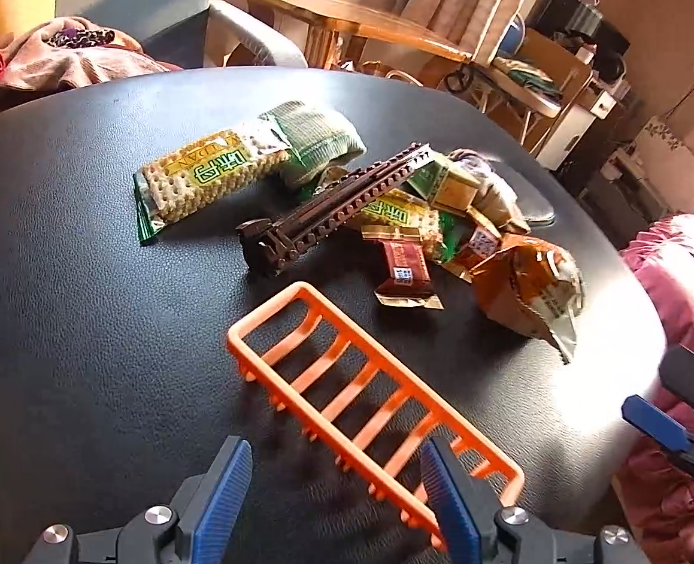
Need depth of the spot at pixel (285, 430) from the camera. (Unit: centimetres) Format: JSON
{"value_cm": 14.8}

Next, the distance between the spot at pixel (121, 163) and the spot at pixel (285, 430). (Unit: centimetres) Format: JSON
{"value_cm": 22.3}

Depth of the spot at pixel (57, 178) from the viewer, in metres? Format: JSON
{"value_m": 0.200}

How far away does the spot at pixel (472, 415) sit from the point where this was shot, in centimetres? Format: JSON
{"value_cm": 18.3}

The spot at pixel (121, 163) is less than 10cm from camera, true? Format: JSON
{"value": false}

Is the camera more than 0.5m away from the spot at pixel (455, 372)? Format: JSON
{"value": false}

